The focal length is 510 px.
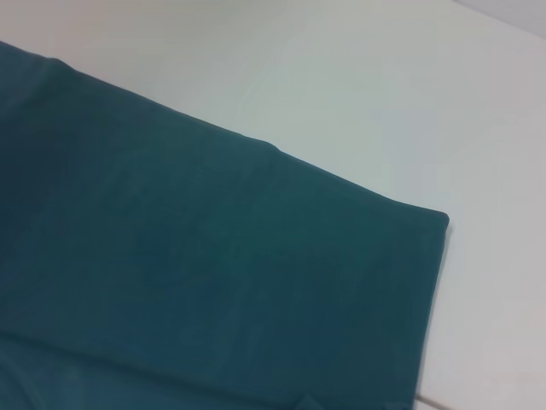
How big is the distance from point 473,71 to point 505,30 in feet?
0.481

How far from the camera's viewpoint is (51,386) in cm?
27.5

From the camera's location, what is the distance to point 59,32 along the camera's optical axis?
0.481m

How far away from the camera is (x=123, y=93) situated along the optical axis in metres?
0.444

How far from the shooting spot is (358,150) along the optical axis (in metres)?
0.469

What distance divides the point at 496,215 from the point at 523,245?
0.110ft

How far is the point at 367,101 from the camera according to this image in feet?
1.722

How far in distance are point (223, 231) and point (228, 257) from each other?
2.3 centimetres

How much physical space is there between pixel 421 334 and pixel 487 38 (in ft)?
1.608

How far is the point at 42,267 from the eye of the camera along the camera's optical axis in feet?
1.050

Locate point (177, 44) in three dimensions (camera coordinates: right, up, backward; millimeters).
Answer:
(-98, 160, -512)

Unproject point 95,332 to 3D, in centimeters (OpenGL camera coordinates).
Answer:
(-10.5, -7.2, -30.0)

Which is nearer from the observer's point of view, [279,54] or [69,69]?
[69,69]

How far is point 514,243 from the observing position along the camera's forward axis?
0.434 meters

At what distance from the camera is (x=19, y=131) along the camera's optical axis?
1.276ft

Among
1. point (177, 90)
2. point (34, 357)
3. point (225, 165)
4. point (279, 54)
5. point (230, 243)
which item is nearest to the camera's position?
point (34, 357)

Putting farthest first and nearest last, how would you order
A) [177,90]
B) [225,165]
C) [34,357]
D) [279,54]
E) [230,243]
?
1. [279,54]
2. [177,90]
3. [225,165]
4. [230,243]
5. [34,357]

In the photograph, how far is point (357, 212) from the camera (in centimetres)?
41.4

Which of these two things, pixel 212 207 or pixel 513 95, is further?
pixel 513 95

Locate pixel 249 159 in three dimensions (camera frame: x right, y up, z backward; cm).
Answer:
(-2.3, 4.0, -42.7)

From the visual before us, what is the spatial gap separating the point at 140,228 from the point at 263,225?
0.287ft

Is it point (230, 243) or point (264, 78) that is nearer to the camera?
point (230, 243)

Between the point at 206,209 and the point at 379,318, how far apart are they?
145 millimetres
